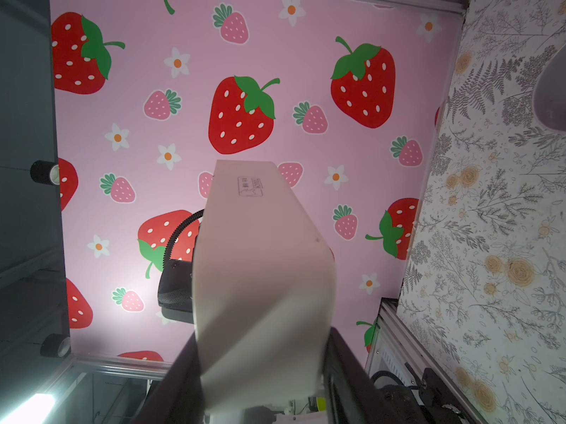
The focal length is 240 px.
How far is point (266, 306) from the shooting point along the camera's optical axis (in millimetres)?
75

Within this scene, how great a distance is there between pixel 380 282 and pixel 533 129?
47.4 centimetres

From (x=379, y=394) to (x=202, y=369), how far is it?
54 mm

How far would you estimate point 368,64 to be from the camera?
60.5 centimetres

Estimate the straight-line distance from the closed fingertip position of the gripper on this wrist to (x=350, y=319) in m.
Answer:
0.73

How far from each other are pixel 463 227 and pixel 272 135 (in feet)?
1.50

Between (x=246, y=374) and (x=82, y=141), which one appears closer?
(x=246, y=374)

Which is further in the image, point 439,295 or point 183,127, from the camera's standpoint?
point 183,127

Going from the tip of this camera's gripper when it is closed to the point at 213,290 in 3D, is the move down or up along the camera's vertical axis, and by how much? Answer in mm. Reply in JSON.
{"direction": "up", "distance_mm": 27}

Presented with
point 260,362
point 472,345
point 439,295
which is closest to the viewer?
point 260,362

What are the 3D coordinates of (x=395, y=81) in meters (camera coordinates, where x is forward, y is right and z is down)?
(0.620, 0.283, -0.310)

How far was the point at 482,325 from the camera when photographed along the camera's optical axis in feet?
1.43

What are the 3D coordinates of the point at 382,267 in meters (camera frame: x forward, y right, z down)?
(0.723, 0.288, 0.151)

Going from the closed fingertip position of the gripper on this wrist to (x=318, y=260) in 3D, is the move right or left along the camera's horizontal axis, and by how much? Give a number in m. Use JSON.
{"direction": "right", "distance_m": 0.018}

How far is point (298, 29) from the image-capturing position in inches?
22.58

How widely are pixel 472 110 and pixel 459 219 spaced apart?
0.20m

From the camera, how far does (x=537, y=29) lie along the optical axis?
397 mm

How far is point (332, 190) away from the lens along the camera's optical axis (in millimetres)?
662

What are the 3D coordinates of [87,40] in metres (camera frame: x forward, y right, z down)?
(0.530, -0.470, -0.384)

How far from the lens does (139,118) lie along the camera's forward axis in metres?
0.58

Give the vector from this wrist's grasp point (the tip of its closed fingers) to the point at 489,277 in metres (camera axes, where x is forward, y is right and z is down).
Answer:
(0.336, 0.355, 0.055)

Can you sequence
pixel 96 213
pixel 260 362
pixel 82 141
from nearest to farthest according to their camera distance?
pixel 260 362 → pixel 82 141 → pixel 96 213

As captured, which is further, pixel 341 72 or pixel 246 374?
pixel 341 72

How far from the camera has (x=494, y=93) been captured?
1.500 ft

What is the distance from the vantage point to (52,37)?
52.1 centimetres

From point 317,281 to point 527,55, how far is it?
22.29 inches

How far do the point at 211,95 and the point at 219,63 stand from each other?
74mm
